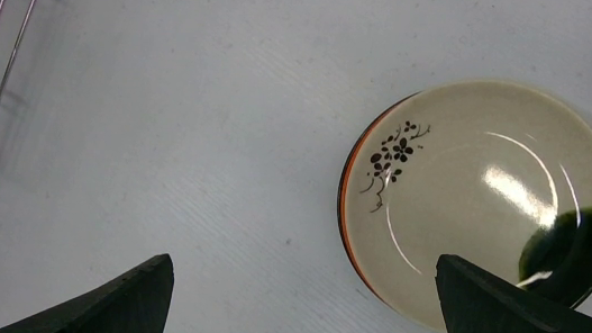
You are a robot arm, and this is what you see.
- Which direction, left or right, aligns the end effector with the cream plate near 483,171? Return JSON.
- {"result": "right"}
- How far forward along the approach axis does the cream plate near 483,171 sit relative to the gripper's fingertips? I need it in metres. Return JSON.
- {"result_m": 0.115}
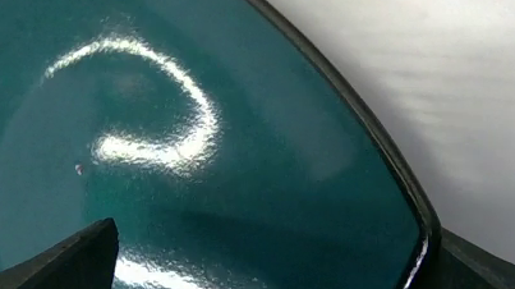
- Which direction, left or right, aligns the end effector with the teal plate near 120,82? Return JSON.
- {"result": "left"}
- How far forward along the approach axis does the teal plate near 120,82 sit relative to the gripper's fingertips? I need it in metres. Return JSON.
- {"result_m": 0.048}
